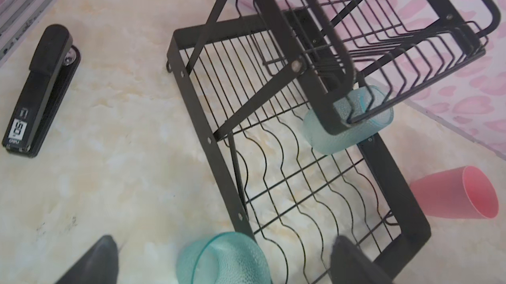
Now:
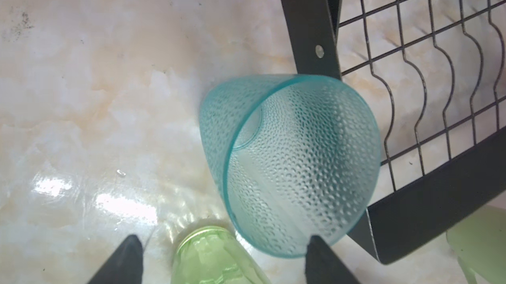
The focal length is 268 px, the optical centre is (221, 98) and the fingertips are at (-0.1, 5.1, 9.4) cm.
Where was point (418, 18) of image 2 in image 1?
[302, 185]
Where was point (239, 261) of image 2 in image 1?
out of view
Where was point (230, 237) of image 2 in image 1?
out of view
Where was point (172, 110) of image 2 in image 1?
[158, 269]
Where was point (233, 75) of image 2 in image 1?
[197, 238]
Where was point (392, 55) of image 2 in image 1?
[293, 210]
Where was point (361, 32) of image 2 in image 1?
[269, 199]
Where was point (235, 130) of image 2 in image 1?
[191, 277]
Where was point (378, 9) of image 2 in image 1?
[276, 184]
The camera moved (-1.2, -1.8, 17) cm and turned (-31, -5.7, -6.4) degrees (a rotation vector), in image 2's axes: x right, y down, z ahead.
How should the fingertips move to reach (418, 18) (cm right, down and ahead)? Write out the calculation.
Match in image 1: (302, 185)
Lens distortion: small
Corrected for the turn = (302, 185) rotated by (31, 5.7, 6.4) degrees = (327, 47)
Disparity in x = 327 - 418 = -91 px
Pixels from centre = 327 - 221 = 106 px
Depth = (focal length * move right - pixels from centre * move ahead) / disparity = (268 * (-1.2) - 106 * 17) / (-91) = (-321.6 - 1802) / (-91) = -2123.6 / (-91) = 23.3 cm
Right of the camera ~ 17.3 cm
Down from the camera ~ -6.6 cm
From the fingertips = (right, down, depth) - fingertips = (17.3, -6.6, 23.3) - (-0.1, 5.1, 9.4) = (17.4, -11.7, 13.9) cm
Would closing now pinch that exact spot? no
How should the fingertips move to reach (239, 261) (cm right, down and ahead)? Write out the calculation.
Match in image 1: out of view, so can't triangulate
Depth ~ 19.7 cm
Right of the camera ~ 1.3 cm
Down from the camera ~ 11.2 cm
From the fingertips = (right, down, depth) - fingertips = (1.3, 11.2, 19.7) - (-0.1, 5.1, 9.4) = (1.4, 6.1, 10.3) cm
Would closing now pinch that exact spot? no
